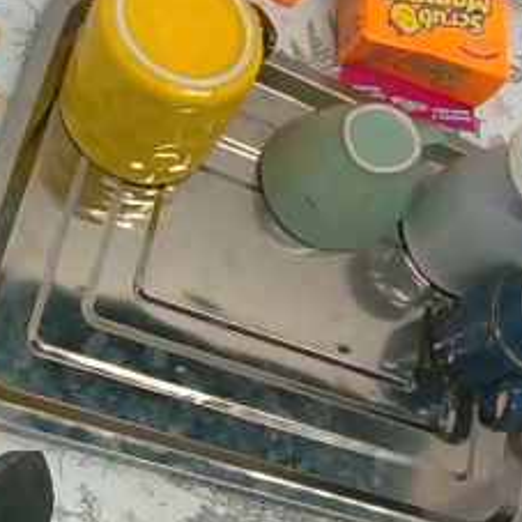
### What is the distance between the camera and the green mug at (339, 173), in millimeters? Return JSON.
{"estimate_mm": 487}

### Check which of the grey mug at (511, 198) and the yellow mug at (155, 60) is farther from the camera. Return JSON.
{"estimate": "grey mug"}

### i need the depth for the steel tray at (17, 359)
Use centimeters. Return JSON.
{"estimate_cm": 43.9}

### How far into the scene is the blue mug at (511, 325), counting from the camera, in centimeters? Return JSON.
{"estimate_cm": 48.8}

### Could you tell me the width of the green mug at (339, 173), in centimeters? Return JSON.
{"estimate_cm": 8.7}

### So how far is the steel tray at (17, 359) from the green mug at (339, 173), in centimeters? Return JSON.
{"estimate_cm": 19.3}

